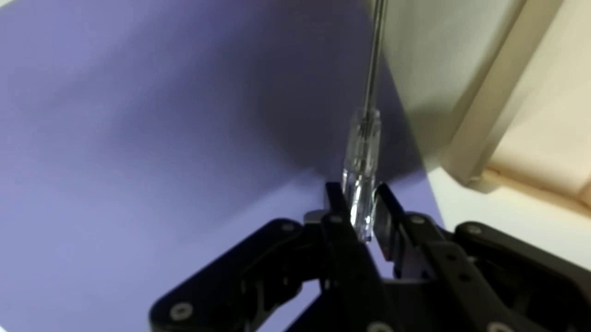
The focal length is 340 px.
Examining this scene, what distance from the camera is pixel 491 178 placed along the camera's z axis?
0.17 metres

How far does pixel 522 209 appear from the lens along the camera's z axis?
0.19 meters

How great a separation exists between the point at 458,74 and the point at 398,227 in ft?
0.27

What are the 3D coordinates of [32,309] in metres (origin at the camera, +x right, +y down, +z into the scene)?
(-0.153, 0.082, 0.196)

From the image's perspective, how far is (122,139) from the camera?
0.16 m

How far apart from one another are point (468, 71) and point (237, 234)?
0.14m

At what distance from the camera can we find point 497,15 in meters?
0.15

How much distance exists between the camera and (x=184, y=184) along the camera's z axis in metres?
0.17

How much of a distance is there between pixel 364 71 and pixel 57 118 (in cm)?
14.4

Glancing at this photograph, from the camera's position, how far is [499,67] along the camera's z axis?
154 mm

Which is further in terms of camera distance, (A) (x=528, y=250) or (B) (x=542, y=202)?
(B) (x=542, y=202)

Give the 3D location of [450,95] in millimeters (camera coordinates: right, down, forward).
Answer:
(74, -35, 163)

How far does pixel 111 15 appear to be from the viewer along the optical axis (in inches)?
5.61

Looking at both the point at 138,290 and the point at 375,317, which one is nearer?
the point at 375,317

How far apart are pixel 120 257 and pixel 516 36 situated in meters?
0.23

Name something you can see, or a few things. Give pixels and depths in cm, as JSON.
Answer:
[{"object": "screwdriver", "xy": [365, 134], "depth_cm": 15.9}]

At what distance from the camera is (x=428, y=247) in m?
0.10

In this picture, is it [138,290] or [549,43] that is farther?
[138,290]
